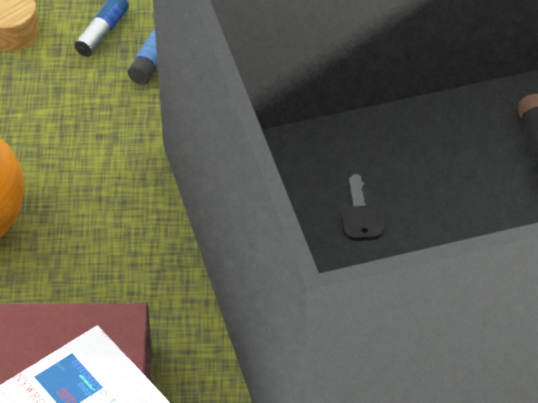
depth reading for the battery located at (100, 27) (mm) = 1172
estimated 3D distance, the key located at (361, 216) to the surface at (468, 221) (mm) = 65
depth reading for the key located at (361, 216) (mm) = 1073
